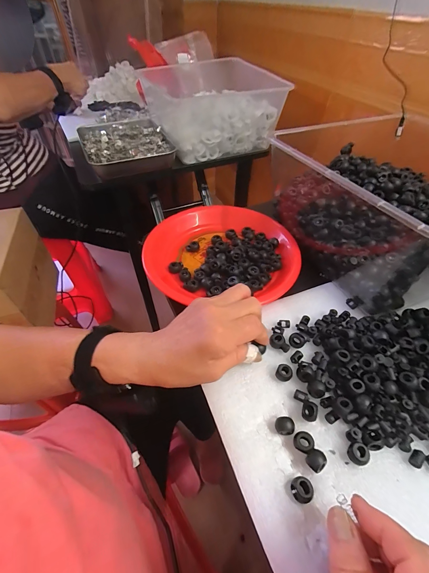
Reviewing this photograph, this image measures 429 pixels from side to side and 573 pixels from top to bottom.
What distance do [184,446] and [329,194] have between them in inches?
33.13

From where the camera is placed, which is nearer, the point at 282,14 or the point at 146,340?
the point at 146,340

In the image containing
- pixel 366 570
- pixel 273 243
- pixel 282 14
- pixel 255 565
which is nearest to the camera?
pixel 366 570

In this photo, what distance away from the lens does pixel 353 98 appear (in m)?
0.872

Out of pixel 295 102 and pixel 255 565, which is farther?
pixel 295 102

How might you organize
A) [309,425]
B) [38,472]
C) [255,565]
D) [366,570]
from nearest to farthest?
[366,570] < [38,472] < [309,425] < [255,565]

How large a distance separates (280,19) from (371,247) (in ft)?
3.520

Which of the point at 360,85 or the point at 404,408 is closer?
the point at 404,408

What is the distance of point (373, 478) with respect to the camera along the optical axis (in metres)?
0.230

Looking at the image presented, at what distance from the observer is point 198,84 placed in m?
0.833

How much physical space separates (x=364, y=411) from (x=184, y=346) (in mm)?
181

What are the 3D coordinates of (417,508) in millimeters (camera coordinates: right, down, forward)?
(165, 179, 218)

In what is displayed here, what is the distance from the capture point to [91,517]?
0.235 m

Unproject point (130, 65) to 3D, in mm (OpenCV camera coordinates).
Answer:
(-315, -825, 1008)

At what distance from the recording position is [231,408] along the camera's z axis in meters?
0.268

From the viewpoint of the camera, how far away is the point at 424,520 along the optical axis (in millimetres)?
213

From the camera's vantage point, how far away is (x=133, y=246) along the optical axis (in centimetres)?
112.3

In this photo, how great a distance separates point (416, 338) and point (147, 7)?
121.3cm

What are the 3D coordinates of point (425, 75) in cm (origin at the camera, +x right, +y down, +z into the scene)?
(48.3, -48.2, 61.4)

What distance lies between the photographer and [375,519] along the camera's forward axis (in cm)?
17.0

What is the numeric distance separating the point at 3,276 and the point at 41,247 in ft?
0.812

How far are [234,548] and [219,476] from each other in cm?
16.8

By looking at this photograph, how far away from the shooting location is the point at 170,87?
816 millimetres
